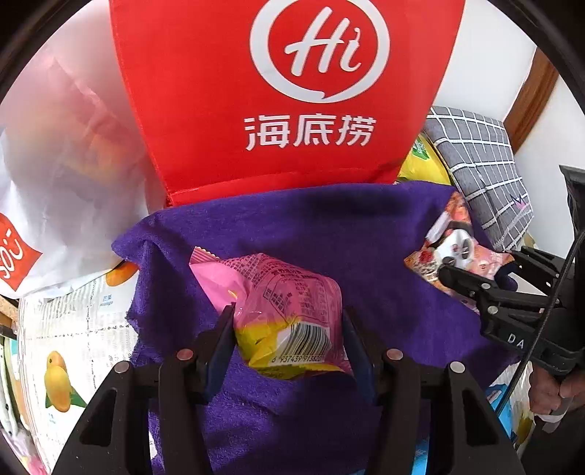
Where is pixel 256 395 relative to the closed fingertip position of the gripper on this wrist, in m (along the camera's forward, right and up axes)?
(0.000, -0.021, -0.062)

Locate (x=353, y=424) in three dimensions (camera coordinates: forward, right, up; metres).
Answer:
(0.121, 0.046, -0.122)

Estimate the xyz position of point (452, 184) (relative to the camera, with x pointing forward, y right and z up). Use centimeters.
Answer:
(21.4, 20.5, 8.6)

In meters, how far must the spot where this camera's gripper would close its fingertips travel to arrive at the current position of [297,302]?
0.04

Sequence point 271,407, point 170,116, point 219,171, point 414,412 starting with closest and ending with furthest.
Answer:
1. point 414,412
2. point 170,116
3. point 271,407
4. point 219,171

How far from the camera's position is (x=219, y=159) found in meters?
0.14

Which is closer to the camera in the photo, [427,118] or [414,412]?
[414,412]

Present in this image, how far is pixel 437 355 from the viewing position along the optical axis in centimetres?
14.8

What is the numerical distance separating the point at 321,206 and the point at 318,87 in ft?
0.34

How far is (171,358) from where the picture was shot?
66 millimetres

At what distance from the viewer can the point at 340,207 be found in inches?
7.68

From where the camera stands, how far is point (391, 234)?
20.3 centimetres

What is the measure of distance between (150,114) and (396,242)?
224 millimetres

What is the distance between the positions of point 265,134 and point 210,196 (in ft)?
0.22

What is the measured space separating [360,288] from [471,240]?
0.349 feet

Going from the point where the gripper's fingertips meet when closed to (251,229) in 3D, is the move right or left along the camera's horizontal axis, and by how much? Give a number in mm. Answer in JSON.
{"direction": "left", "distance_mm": 30}

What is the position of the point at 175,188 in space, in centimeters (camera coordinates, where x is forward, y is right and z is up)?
(15.1, -8.6, 5.0)

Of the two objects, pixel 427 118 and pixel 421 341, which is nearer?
pixel 421 341

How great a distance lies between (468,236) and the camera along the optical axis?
5.60 inches

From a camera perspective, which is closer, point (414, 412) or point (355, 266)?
point (414, 412)

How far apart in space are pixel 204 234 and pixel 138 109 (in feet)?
0.36

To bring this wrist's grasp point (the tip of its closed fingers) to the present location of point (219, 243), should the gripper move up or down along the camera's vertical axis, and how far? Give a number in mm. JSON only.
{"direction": "up", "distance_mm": 43}

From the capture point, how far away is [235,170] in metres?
0.15

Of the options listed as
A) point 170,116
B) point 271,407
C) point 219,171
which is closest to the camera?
point 170,116

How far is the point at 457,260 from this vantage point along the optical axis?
142 millimetres

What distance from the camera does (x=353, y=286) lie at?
176 millimetres

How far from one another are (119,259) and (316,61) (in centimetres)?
21.5
